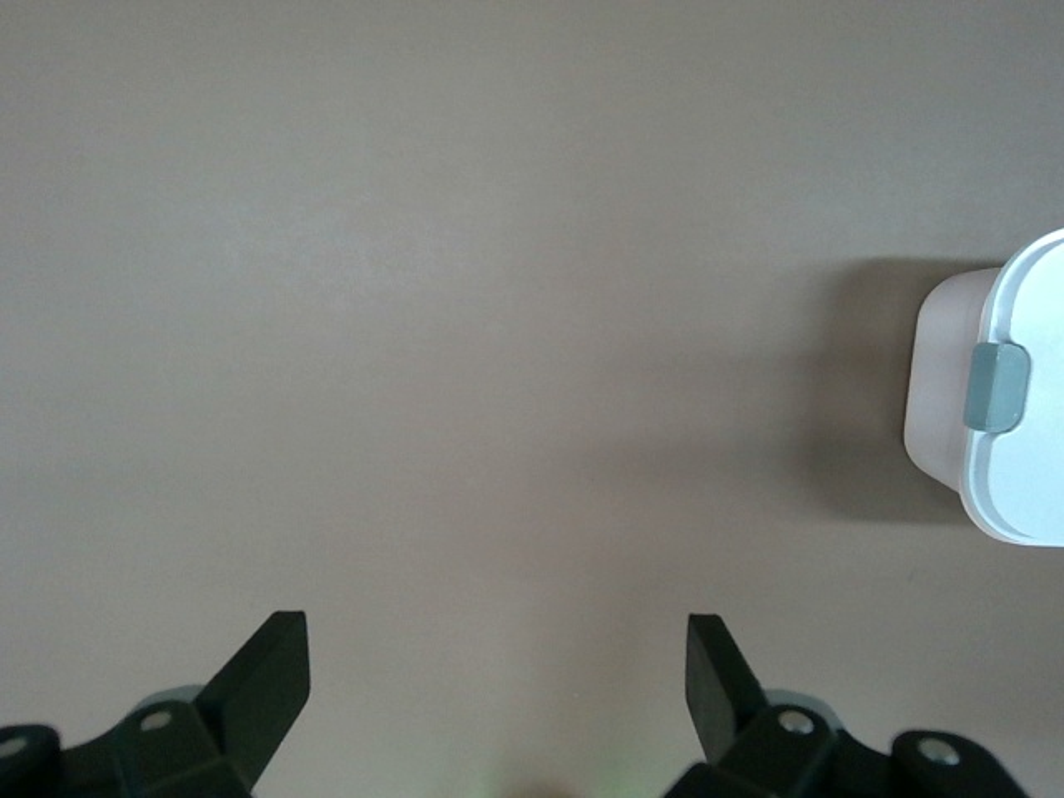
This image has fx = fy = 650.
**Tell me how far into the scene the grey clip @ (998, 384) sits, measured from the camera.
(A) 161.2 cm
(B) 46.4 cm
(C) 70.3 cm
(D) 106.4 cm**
B

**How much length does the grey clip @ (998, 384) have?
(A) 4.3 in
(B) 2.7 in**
B

